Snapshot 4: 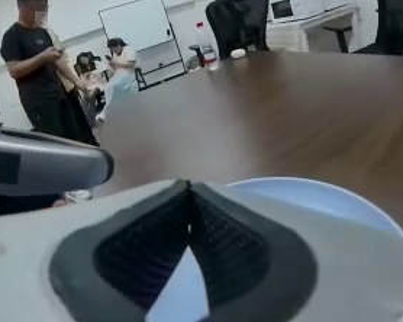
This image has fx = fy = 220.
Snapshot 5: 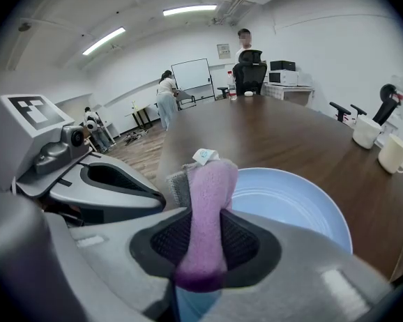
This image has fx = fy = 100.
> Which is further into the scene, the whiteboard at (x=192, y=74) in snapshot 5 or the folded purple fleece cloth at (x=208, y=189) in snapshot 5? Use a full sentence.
Of the whiteboard at (x=192, y=74) in snapshot 5 and the folded purple fleece cloth at (x=208, y=189) in snapshot 5, the more distant from the viewpoint is the whiteboard.
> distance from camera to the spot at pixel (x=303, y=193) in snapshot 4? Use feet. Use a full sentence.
The z-distance from the camera to the spot at pixel (x=303, y=193) in snapshot 4 is 0.8 ft.
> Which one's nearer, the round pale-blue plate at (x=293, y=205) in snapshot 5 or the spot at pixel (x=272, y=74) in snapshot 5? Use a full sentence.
Looking at the round pale-blue plate at (x=293, y=205) in snapshot 5 and the spot at pixel (x=272, y=74) in snapshot 5, the camera sits closer to the round pale-blue plate at (x=293, y=205) in snapshot 5.
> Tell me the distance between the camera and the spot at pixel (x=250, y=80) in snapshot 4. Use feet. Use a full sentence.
Measured from the camera, the spot at pixel (x=250, y=80) in snapshot 4 is 2.3 ft away.
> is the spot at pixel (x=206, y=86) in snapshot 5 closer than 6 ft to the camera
No.
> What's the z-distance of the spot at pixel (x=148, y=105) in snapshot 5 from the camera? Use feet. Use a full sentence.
The spot at pixel (x=148, y=105) in snapshot 5 appears at a camera distance of 11.0 ft.
